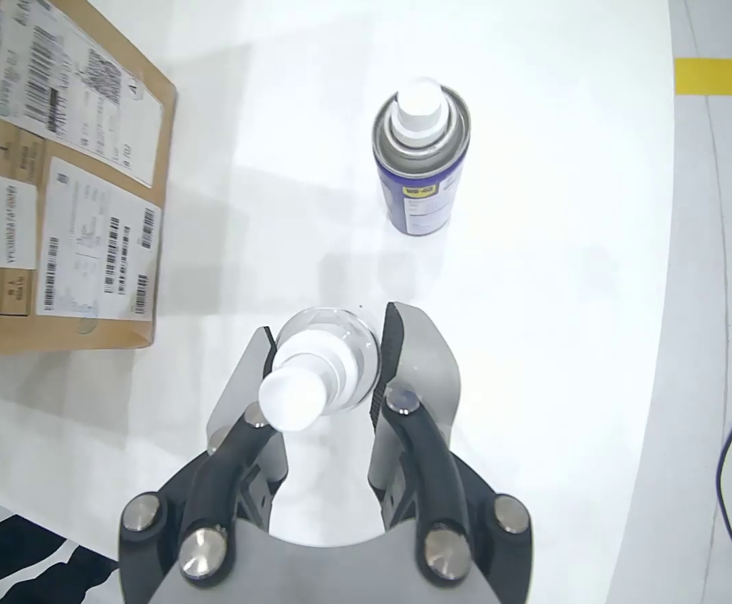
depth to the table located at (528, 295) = 9.1 inches
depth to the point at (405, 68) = 10.0 inches
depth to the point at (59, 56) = 7.5 inches
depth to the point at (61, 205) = 7.9 inches
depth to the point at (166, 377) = 10.9 inches
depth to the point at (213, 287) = 10.7 inches
